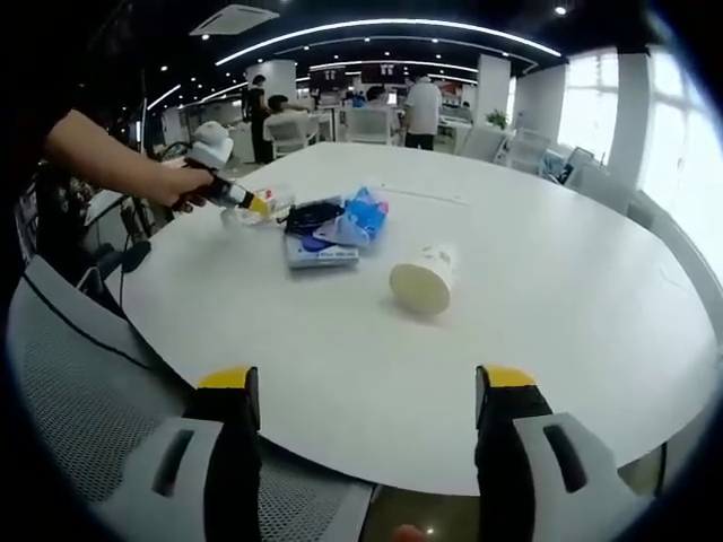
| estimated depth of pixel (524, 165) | 191.5 cm |
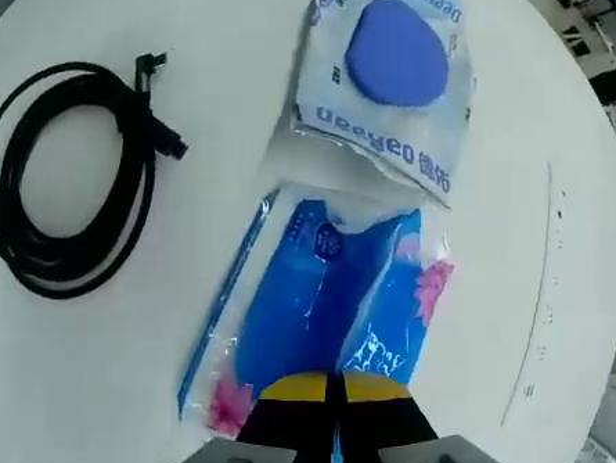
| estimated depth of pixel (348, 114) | 14.7 cm |
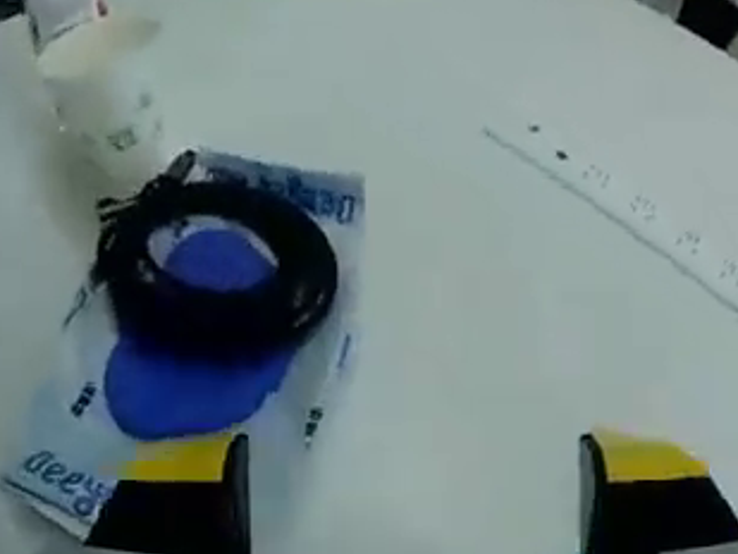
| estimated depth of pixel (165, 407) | 19.4 cm |
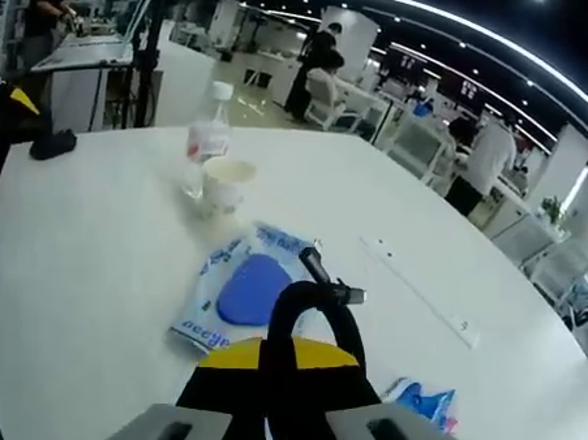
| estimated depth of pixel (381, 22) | 485.0 cm |
